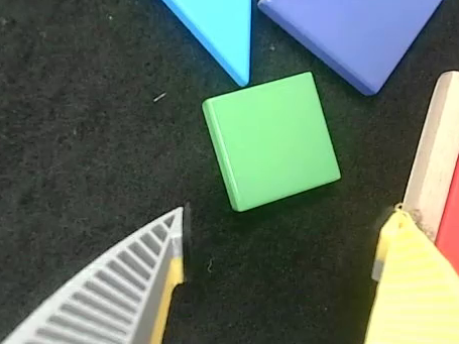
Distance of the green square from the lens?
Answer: Roughly 139 mm.
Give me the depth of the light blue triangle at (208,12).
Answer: Approximately 136 mm.
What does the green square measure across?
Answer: 36 mm
